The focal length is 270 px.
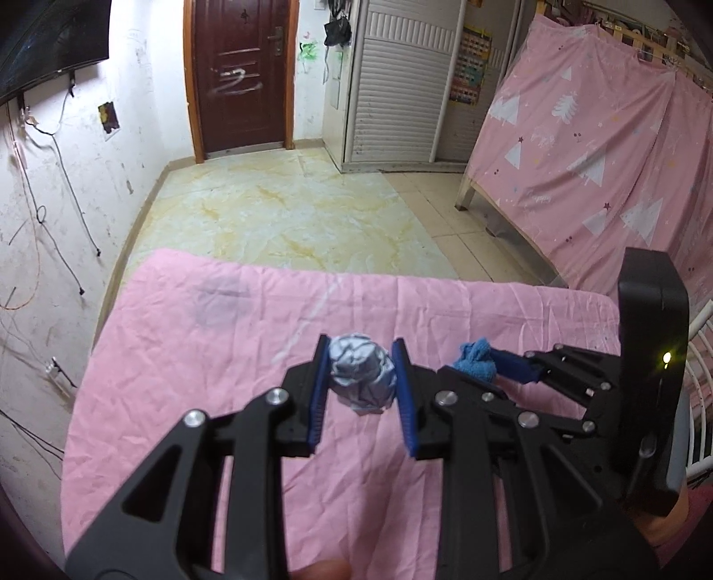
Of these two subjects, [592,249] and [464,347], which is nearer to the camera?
[464,347]

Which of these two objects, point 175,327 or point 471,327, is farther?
point 471,327

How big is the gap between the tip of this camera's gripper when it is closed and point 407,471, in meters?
0.09

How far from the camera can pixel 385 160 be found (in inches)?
77.35

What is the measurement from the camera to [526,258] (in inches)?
55.94

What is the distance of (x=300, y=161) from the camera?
6.640ft

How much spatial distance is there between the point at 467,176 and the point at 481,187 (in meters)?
0.14

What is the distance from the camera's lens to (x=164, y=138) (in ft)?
5.39

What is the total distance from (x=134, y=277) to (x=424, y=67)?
6.638 ft

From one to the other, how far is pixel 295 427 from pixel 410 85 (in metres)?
2.05

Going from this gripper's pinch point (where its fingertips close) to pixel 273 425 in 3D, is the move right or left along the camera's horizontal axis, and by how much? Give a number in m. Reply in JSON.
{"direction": "left", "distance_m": 0.024}

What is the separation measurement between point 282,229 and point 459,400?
147.3 centimetres

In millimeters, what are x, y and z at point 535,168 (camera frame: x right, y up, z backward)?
(911, 588, -1125)

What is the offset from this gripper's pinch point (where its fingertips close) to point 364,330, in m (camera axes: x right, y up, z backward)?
(0.003, -0.001, -0.070)

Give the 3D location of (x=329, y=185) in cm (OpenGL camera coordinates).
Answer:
(-20.8, 66.2, -179.5)

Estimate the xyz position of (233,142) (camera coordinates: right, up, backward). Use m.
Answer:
(-1.107, 1.223, -1.992)

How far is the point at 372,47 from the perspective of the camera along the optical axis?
124.8cm

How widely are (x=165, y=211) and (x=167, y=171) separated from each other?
2.272 ft

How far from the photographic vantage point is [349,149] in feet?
5.91

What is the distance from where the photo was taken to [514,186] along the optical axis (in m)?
1.28

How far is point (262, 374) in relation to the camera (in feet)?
0.55

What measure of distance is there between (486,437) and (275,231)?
148.8 cm

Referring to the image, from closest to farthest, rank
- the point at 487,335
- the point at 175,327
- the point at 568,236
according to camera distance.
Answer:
the point at 175,327
the point at 487,335
the point at 568,236

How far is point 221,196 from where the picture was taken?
161.6 centimetres

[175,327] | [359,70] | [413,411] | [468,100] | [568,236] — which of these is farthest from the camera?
[468,100]

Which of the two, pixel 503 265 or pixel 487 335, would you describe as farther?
pixel 503 265

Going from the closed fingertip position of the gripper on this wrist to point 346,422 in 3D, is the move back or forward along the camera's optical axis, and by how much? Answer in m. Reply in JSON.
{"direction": "forward", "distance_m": 0.024}
